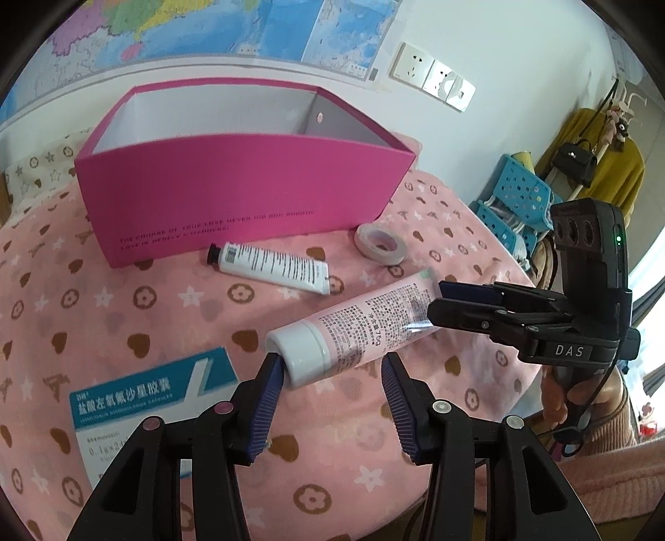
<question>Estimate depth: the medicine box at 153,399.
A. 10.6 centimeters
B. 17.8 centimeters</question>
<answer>A</answer>
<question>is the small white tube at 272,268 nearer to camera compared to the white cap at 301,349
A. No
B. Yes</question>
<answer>A</answer>
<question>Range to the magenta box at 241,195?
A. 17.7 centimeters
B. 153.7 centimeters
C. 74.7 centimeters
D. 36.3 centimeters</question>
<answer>A</answer>
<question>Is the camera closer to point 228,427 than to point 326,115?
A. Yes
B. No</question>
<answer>A</answer>
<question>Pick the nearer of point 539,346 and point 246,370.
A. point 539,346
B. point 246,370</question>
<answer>A</answer>
